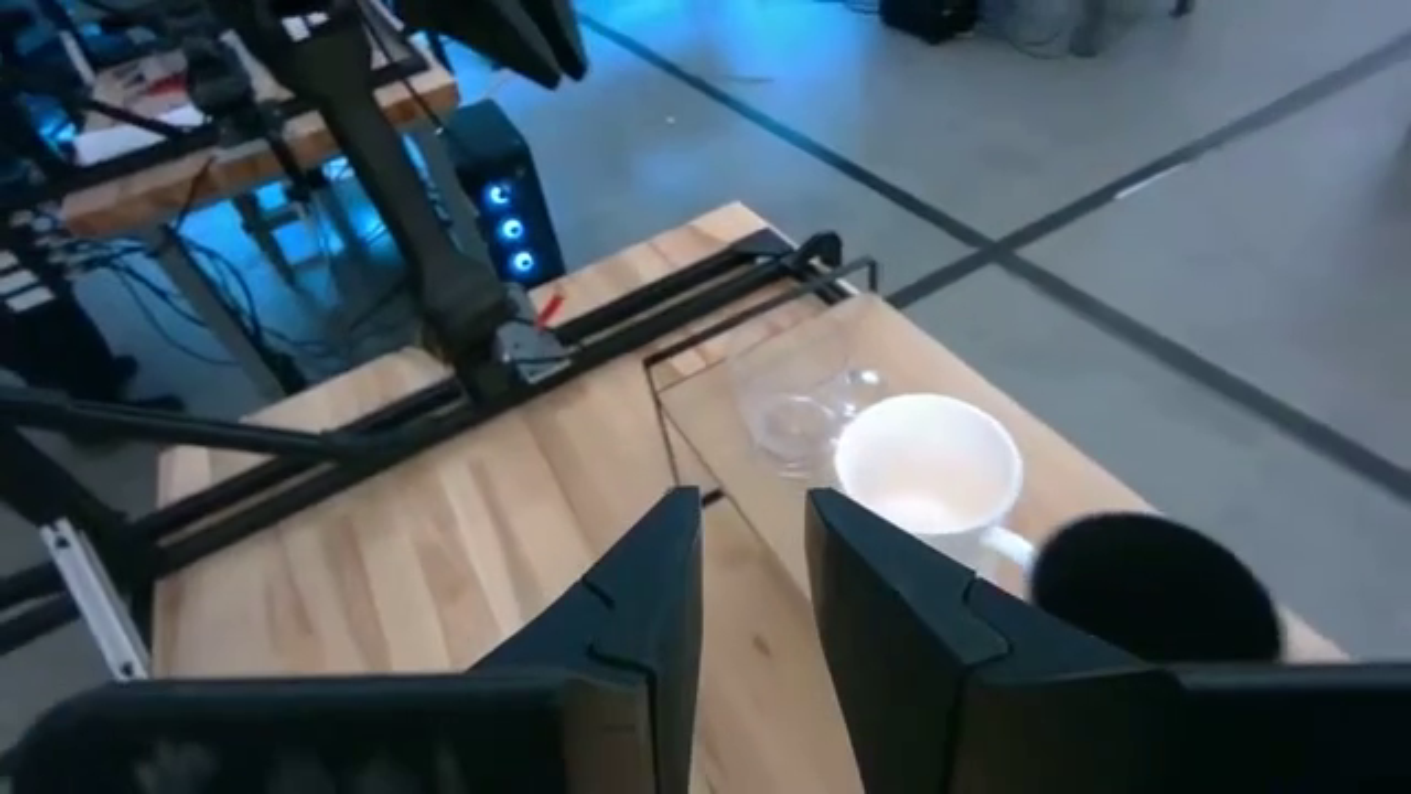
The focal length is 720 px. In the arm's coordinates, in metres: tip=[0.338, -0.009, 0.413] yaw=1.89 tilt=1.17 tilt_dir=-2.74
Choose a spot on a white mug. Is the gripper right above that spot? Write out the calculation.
White mug: pixel (929, 464)
Where the gripper would land: below the picture
Gap right in the picture: about 0.070 m
Gap up in the picture: about 0.186 m
Picture right, in the arm's axes = (cos(yaw), sin(yaw)) = (cos(1.89), sin(1.89)) = (-0.314, 0.949)
Picture up, in the arm's axes = (-sin(yaw), cos(yaw)) = (-0.949, -0.314)
Move = gap right * picture right + gap up * picture up = 0.070 * (-0.314, 0.949) + 0.186 * (-0.949, -0.314) = (-0.198, 0.008) m
New position = tip + move = (0.338, -0.009) + (-0.198, 0.008) = (0.140, -0.001) m
Length of the move = sqrt((-0.198)^2 + 0.008^2) = 0.198 m
Lined up (within 0.02 m)? 0.198 >= 0.02, so no
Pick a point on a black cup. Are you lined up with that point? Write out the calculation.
Black cup: pixel (1138, 581)
Where the gripper would land: below the picture
Gap right in the picture: about 0.126 m
Gap up in the picture: about 0.083 m
Picture right, in the arm's axes = (cos(yaw), sin(yaw)) = (cos(1.89), sin(1.89)) = (-0.314, 0.949)
Picture up, in the arm's axes = (-sin(yaw), cos(yaw)) = (-0.949, -0.314)
Move = gap right * picture right + gap up * picture up = 0.126 * (-0.314, 0.949) + 0.083 * (-0.949, -0.314) = (-0.118, 0.094) m
New position = tip + move = (0.338, -0.009) + (-0.118, 0.094) = (0.220, 0.085) m
Length of the move = sqrt((-0.118)^2 + 0.094^2) = 0.151 m
Lined up (within 0.02 m)? 0.151 >= 0.02, so no
